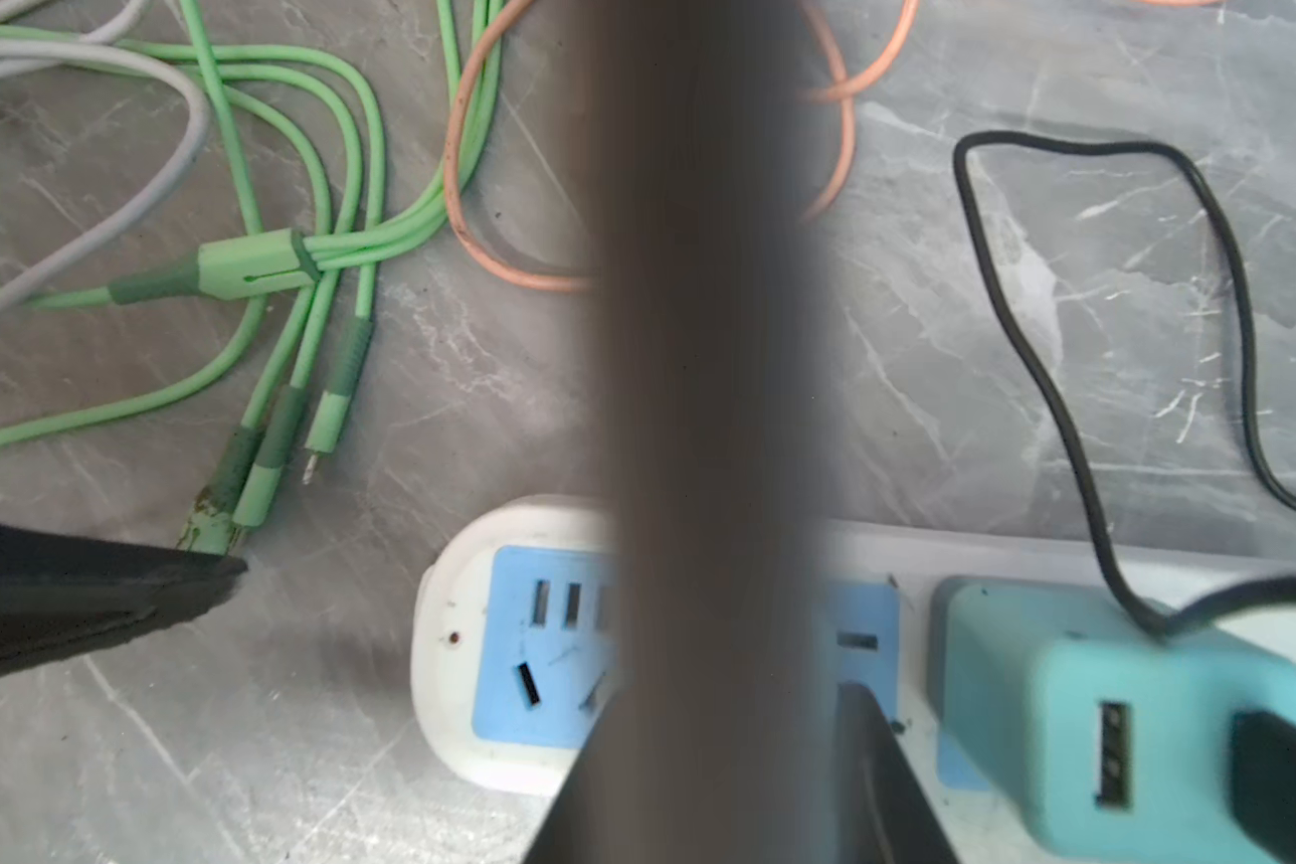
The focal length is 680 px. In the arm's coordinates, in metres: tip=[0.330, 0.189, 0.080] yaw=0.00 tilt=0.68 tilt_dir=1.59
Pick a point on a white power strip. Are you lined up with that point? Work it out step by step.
White power strip: pixel (444, 612)
Where the gripper would land, going straight down: (750, 633)
Error right in the image ≈ -0.060 m
Error up in the image ≈ 0.008 m
Image right, in the arm's axes = (cos(yaw), sin(yaw)) = (cos(0.00), sin(0.00)) = (1.000, 0.000)
Image up, in the arm's axes = (-sin(yaw), cos(yaw)) = (0.000, 1.000)
Move = error right · image right + error up · image up = -0.060 · (1.000, 0.000) + 0.008 · (0.000, 1.000) = (-0.060, 0.008) m
New position = tip + move = (0.330, 0.189) + (-0.060, 0.008) = (0.270, 0.197) m
Length of the move = √((-0.060)² + 0.008²) = 0.061 m
Lined up (within 0.02 m)? 0.061 ≥ 0.02, so no
